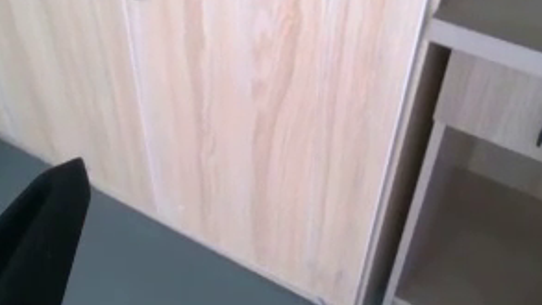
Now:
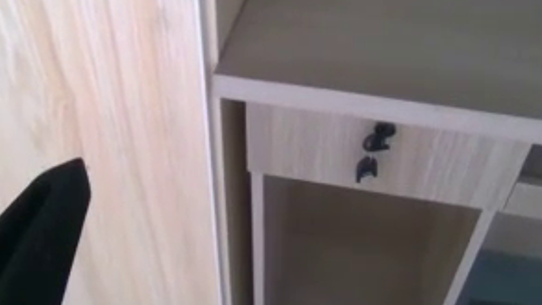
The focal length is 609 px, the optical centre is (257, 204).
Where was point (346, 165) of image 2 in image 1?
[530, 129]
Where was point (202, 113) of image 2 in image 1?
[409, 53]
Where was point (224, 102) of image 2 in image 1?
[432, 46]
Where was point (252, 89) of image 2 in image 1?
[462, 38]
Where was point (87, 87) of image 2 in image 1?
[316, 12]
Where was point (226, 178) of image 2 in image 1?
[411, 122]
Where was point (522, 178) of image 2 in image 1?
out of view
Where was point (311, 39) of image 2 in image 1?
[527, 8]
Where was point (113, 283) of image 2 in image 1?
[277, 204]
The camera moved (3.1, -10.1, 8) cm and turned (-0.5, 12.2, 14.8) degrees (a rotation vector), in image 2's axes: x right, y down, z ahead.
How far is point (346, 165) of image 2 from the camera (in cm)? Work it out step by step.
Match in image 1: (530, 129)
Lens distortion: small
Without the rotation = (530, 129) rotated by (0.5, -12.2, -14.8) degrees = (361, 82)
Shift in y = 82 - 165 = -83 px
Pixels from centre = 82 - 204 = -122 px
Depth = (focal length × move down - pixels from centre × move ahead) / shift = (609 × (-10.1) - (-122) × 8) / (-83) = (-6150.9 - (-976)) / (-83) = -5174.9 / (-83) = 62.3 cm
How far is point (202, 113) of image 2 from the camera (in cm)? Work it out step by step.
Match in image 1: (409, 53)
Lens distortion: small
Without the rotation = (409, 53) rotated by (0.5, -12.2, -14.8) degrees = (235, 34)
Shift in y = 34 - 113 = -79 px
Pixels from centre = 34 - 204 = -170 px
Depth = (focal length × move down - pixels from centre × move ahead) / shift = (609 × (-10.1) - (-170) × 8) / (-79) = (-6150.9 - (-1360)) / (-79) = -4790.9 / (-79) = 60.6 cm
